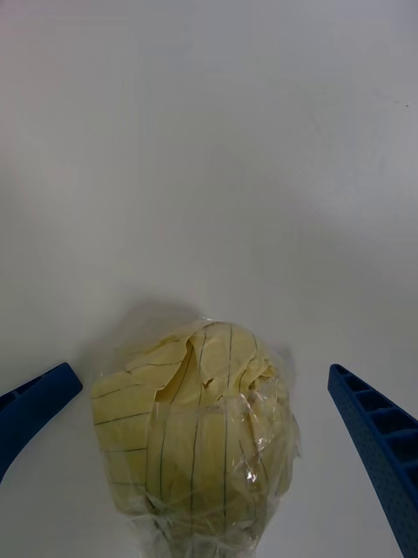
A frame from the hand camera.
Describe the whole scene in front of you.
A crumpled bundle of yellowish, dark-lined material wrapped in clear plastic rests on a plain, pale surface. My two blue gripper fingers are visible at the left and right edges, on either side of the bundle. The rest of the surface is mostly empty.
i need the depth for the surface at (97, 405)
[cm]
10.1
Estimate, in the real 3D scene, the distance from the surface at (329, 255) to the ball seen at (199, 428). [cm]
11.9
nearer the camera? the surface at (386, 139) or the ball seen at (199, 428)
ball seen at (199, 428)
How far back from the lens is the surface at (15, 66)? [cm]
13.5
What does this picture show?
It shows a crumpled, yellowish lined bundle in clear plastic on a pale surface, between two blue gripper fingers.
